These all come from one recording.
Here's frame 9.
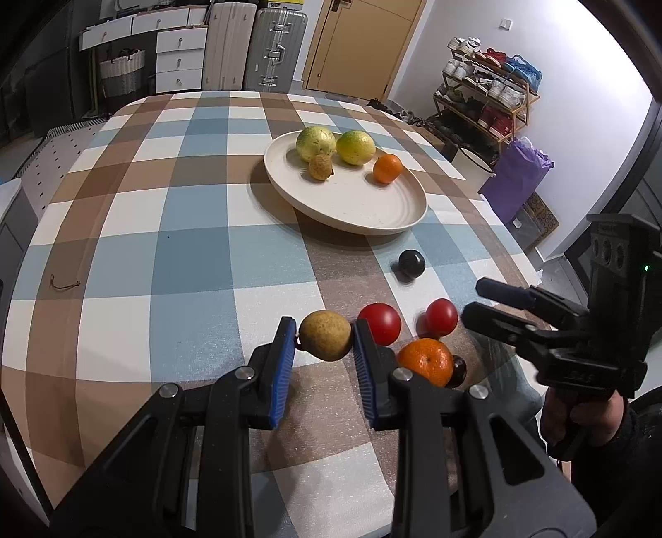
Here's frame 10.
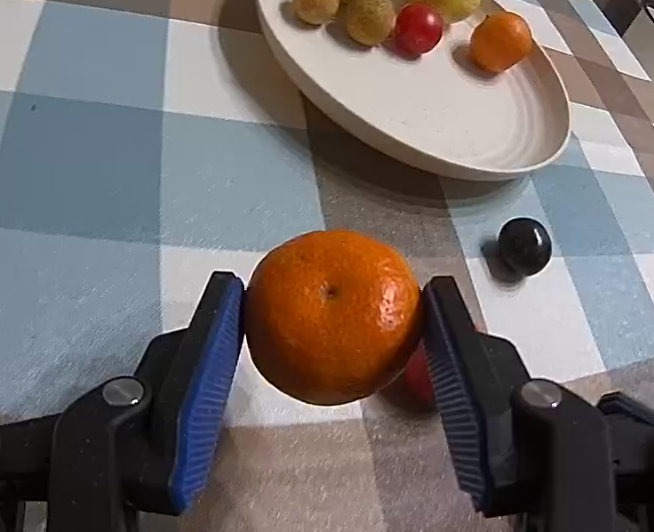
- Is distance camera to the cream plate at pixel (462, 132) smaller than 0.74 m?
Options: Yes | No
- Yes
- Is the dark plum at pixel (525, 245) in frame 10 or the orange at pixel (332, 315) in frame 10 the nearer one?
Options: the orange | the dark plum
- the orange
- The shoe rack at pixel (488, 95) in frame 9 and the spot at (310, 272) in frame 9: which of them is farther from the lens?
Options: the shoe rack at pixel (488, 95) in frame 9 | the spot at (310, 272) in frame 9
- the shoe rack at pixel (488, 95) in frame 9
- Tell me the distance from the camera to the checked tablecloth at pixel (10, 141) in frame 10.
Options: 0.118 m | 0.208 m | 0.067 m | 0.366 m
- 0.208 m
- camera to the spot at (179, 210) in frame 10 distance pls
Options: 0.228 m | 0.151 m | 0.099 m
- 0.228 m
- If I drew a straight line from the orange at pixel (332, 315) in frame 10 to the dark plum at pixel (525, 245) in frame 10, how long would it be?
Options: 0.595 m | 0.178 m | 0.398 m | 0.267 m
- 0.178 m
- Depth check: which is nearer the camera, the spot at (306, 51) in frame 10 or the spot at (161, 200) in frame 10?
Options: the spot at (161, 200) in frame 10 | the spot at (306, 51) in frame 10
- the spot at (161, 200) in frame 10
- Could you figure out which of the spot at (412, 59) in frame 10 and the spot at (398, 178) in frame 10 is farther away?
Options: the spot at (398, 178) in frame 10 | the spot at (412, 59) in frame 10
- the spot at (412, 59) in frame 10
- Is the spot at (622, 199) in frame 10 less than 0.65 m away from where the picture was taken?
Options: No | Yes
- Yes
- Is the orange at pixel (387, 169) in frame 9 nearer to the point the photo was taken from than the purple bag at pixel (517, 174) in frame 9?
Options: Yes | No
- Yes
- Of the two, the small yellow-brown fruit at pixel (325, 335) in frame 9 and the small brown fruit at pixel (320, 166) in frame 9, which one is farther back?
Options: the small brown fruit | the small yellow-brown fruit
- the small brown fruit
